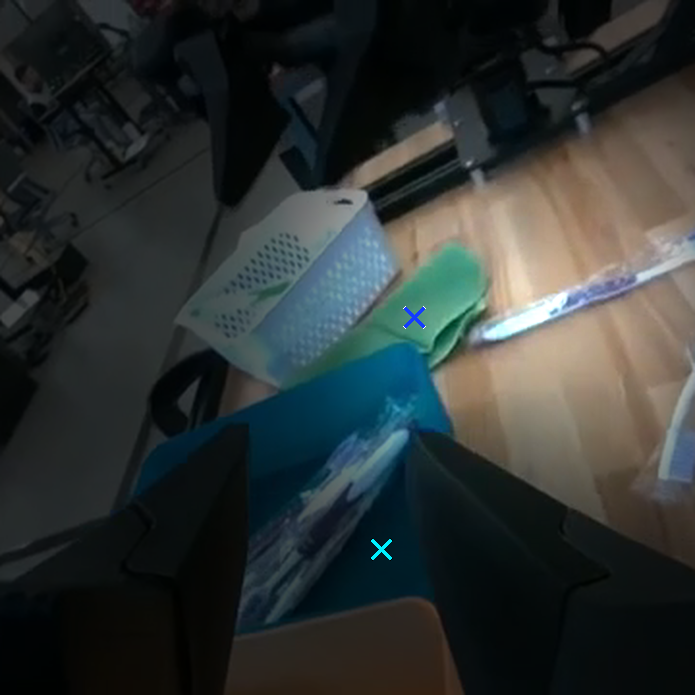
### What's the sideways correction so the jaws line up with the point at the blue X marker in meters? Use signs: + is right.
0.100

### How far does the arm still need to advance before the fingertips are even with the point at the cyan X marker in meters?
0.243

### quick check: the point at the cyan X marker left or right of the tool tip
right

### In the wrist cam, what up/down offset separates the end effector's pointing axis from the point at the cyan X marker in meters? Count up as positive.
-0.204

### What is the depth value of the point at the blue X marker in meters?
0.539

